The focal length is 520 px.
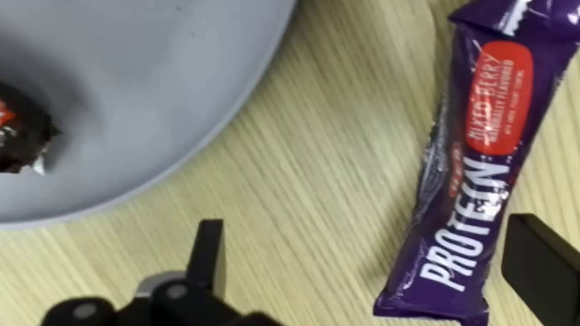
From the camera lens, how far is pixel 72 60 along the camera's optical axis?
19.5 cm

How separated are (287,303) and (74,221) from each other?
0.104m

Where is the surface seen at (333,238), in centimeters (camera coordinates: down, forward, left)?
(3.4, 23.0, -1.9)

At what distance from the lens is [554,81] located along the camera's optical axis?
0.584 ft

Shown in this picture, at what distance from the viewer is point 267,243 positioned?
0.757 feet

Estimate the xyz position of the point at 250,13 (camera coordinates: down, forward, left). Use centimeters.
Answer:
(-5.3, 18.6, 1.4)

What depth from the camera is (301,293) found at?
241 mm

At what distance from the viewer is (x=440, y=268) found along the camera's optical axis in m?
0.205

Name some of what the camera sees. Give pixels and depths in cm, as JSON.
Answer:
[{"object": "purple protein bar", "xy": [472, 163], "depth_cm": 18.3}]

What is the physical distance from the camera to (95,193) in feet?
0.684

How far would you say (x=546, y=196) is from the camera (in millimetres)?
224

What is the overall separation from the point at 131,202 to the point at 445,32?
0.145 meters

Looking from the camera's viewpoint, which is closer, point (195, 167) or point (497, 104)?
point (497, 104)

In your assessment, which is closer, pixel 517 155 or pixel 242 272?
pixel 517 155

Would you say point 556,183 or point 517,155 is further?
point 556,183

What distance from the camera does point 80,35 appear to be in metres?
0.192

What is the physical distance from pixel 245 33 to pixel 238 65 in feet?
0.038

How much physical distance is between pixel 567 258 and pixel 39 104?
0.187m
